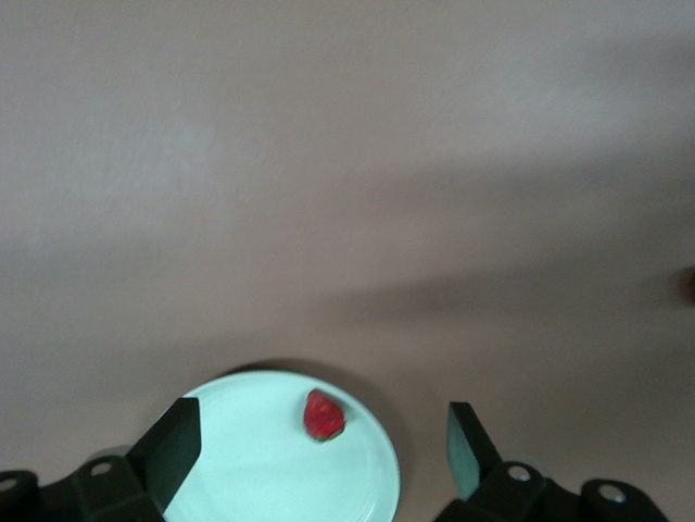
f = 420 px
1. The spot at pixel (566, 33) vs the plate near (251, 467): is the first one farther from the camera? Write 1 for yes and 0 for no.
0
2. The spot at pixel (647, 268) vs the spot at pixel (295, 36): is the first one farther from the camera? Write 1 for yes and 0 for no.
1
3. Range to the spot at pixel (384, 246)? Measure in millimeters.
303 mm
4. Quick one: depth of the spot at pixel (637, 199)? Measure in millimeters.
304 mm
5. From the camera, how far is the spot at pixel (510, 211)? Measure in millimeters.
302 mm
